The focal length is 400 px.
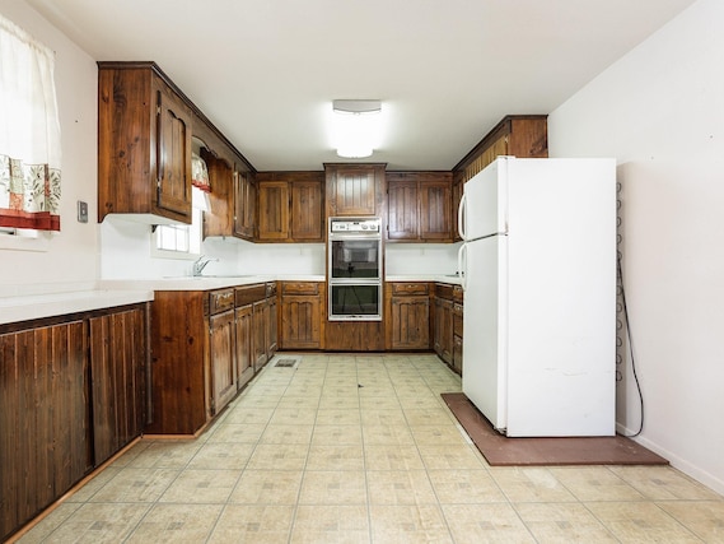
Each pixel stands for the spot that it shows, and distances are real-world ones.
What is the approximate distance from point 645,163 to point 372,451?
7.40 feet

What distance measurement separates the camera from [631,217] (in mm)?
2375

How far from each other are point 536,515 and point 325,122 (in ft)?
10.3

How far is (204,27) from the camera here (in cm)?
208

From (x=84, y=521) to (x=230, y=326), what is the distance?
1.54 meters

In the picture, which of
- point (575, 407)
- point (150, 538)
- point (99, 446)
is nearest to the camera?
point (150, 538)

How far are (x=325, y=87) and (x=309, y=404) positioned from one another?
2.33m

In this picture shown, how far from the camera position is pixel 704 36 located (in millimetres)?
1908

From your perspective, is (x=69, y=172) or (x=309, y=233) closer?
(x=69, y=172)

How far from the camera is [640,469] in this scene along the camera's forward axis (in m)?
2.03

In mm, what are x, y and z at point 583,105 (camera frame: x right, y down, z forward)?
(1590, -1199, 2857)

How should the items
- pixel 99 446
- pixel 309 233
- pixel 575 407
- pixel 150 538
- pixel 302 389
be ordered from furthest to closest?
1. pixel 309 233
2. pixel 302 389
3. pixel 575 407
4. pixel 99 446
5. pixel 150 538

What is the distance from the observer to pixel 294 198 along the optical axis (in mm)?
5164

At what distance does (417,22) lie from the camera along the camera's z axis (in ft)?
6.74

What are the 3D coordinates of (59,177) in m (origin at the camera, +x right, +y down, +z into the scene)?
(-1.52, -0.47, 1.97)

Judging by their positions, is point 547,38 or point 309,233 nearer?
point 547,38

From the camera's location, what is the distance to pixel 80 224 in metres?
2.30

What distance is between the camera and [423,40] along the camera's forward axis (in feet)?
7.28

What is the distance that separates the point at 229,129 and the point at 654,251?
11.2 ft

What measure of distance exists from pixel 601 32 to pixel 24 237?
10.4ft

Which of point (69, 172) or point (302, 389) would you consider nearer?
point (69, 172)

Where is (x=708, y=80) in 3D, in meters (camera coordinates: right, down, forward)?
(1.64, -0.91, 1.89)

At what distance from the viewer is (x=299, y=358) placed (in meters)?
4.57
